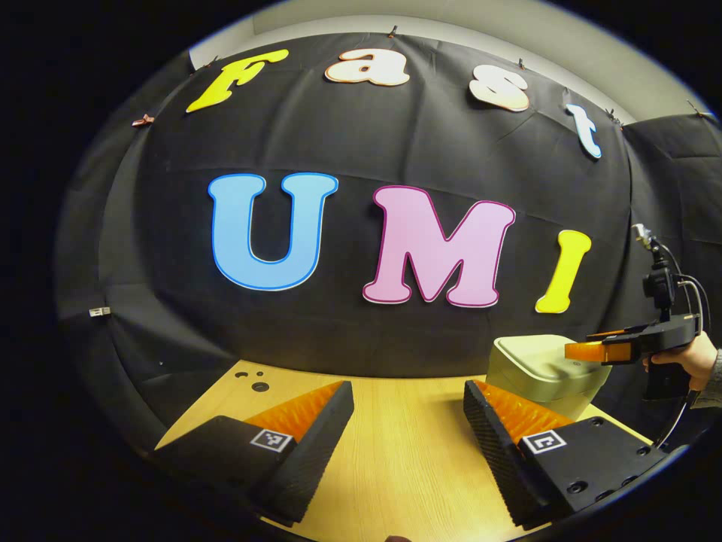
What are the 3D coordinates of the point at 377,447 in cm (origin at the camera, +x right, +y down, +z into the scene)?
(1.2, 43.9, 39.6)

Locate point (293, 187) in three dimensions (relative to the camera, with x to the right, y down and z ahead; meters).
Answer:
(-0.165, -0.219, 0.523)

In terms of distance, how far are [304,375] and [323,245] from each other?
0.481 metres

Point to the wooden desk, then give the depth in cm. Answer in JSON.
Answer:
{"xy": [407, 452], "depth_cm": 37.7}

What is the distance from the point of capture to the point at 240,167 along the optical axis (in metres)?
0.513

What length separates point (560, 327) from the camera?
595 millimetres

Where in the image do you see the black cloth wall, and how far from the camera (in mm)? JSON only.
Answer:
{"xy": [377, 331], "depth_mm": 611}

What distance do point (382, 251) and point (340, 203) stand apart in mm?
159

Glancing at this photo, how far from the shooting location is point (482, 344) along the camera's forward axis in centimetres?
62.0

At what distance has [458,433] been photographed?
419mm

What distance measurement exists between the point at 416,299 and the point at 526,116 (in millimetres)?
711

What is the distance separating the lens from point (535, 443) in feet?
0.156

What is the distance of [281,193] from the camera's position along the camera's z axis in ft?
1.735

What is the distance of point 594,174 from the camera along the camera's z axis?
465mm

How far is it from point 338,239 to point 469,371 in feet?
1.993

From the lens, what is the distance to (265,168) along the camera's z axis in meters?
0.515
